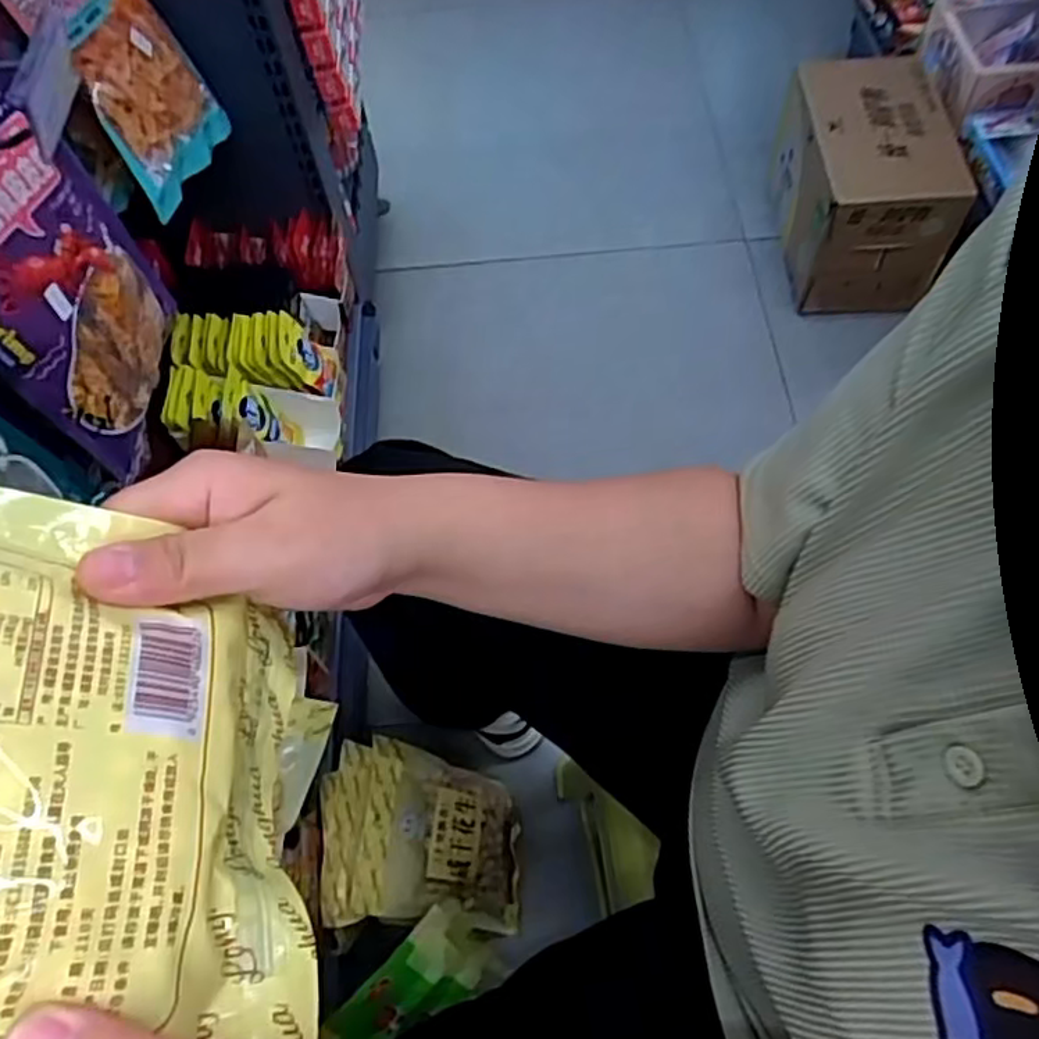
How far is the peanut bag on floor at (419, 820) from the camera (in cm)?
86.5
